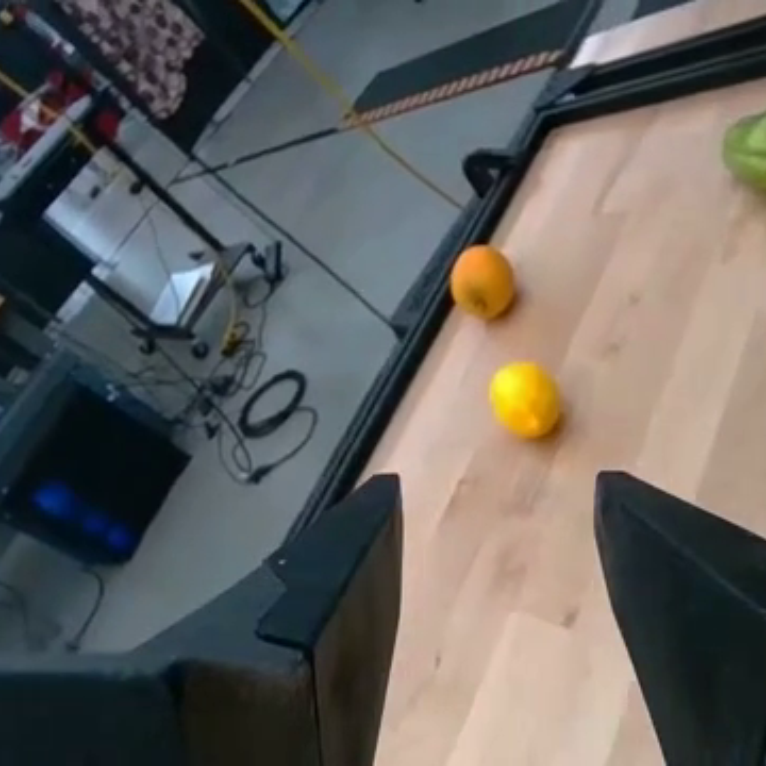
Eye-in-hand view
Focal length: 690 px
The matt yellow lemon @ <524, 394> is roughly 5.8 cm across.
